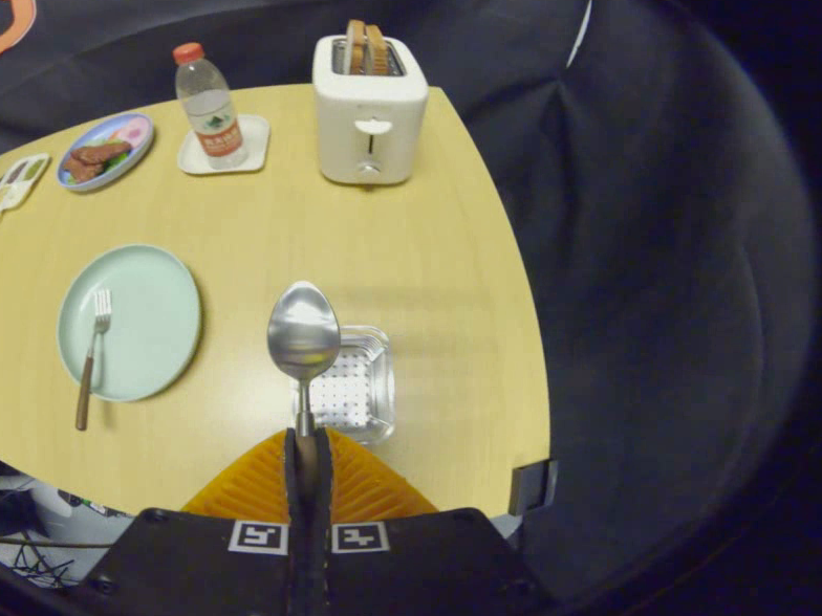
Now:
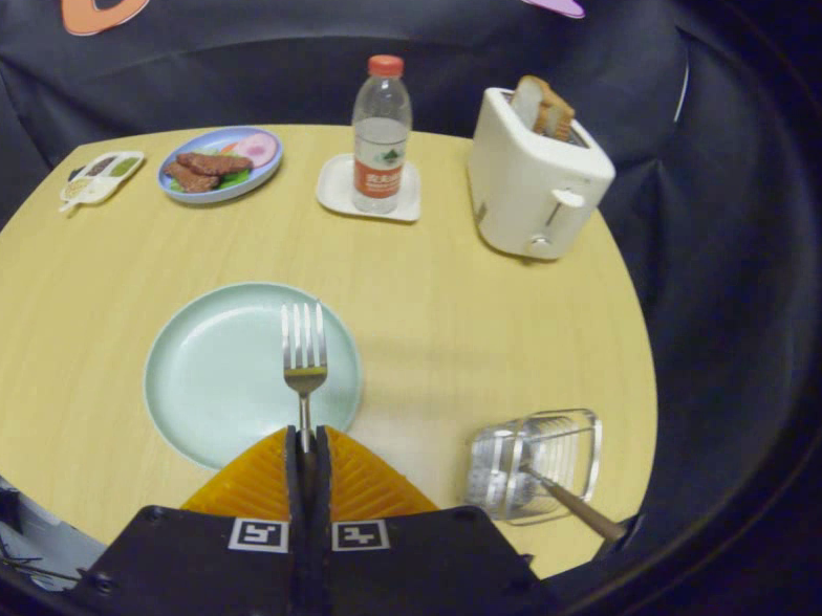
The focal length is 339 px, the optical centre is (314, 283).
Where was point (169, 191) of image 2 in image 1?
[66, 184]
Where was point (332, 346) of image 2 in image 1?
[185, 287]
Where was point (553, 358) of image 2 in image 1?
[397, 278]
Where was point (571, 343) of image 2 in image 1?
[421, 262]
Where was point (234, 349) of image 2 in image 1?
[118, 302]
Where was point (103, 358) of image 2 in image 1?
[37, 331]
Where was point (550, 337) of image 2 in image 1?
[395, 258]
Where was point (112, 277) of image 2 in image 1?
[35, 265]
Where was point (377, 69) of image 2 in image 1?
[181, 58]
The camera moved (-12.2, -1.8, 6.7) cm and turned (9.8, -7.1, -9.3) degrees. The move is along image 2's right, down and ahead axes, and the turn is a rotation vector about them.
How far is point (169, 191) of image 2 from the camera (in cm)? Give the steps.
Match in image 1: (66, 184)
Lens distortion: too large to triangulate
Depth: about 44.5 cm
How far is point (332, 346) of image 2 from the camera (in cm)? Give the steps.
Match in image 1: (185, 287)
Lens distortion: too large to triangulate
Depth: about 31.0 cm
